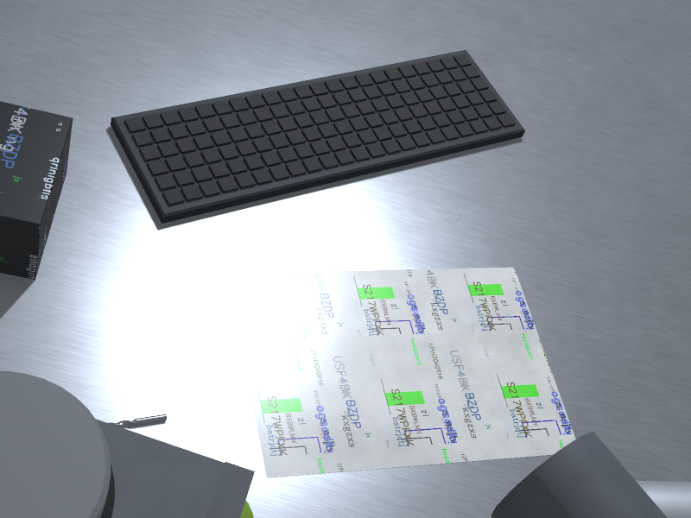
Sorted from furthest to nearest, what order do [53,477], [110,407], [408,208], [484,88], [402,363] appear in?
[484,88], [408,208], [402,363], [110,407], [53,477]

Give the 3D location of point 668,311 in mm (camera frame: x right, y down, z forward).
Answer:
(332, 54, 1235)

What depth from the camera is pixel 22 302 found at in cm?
104.2

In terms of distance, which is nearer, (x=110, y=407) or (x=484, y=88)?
(x=110, y=407)

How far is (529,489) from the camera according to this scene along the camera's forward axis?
28.05 inches

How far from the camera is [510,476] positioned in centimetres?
106.4

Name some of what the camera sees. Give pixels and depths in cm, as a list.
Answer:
- keyboard [311,133]: 123.2 cm

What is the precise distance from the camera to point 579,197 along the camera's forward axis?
4.275 feet

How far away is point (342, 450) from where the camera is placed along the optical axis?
1035 millimetres

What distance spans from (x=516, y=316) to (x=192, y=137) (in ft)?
1.199

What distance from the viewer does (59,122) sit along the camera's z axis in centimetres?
107.1

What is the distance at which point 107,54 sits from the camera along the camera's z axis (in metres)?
1.249

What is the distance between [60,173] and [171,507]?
54.9 cm

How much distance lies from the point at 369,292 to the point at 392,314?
0.032m

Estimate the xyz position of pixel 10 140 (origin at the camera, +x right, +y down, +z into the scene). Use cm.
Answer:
(-29.1, -10.3, 104.4)

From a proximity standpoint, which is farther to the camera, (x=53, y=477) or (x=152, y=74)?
(x=152, y=74)

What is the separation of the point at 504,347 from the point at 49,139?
1.521 feet

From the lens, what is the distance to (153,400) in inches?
40.06
